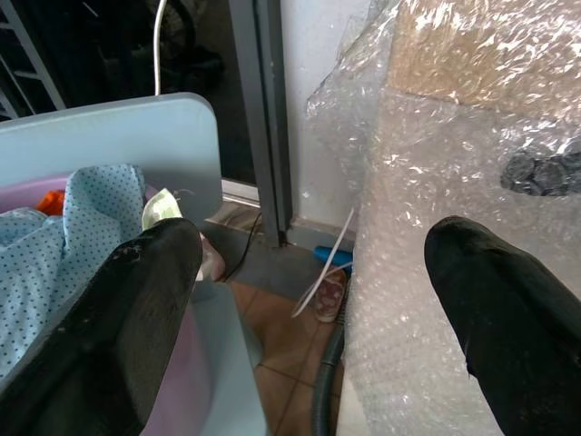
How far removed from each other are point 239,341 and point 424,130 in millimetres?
433

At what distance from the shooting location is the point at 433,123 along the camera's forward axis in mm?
151

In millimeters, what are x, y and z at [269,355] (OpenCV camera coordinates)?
(-58, 323, 862)

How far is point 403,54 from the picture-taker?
0.143 meters

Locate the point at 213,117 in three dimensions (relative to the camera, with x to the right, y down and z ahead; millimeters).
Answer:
(-97, -120, 447)

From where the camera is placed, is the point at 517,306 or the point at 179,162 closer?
the point at 517,306

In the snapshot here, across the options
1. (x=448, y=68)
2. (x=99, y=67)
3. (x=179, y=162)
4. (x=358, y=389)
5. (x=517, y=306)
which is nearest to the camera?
(x=517, y=306)

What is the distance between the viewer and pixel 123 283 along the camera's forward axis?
6.5 centimetres

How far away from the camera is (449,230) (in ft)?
0.310

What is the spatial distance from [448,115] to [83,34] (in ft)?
3.551

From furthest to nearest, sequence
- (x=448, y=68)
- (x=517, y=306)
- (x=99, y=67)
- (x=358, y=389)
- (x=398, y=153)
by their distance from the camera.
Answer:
1. (x=99, y=67)
2. (x=358, y=389)
3. (x=398, y=153)
4. (x=448, y=68)
5. (x=517, y=306)

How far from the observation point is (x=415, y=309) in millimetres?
220

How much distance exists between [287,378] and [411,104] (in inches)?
31.89

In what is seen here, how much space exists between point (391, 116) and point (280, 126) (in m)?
0.676

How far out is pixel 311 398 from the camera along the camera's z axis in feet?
2.689

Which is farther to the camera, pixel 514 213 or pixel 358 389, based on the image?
pixel 358 389

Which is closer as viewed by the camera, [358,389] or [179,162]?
[358,389]

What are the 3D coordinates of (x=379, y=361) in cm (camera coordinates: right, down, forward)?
(6.3, 10.5, 26.8)

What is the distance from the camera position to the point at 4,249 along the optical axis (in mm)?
295

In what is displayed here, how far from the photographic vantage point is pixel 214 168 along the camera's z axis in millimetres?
483

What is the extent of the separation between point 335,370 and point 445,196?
74.4 cm

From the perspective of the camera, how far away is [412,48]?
0.140 metres

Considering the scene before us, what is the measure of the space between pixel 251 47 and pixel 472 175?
65.4 cm
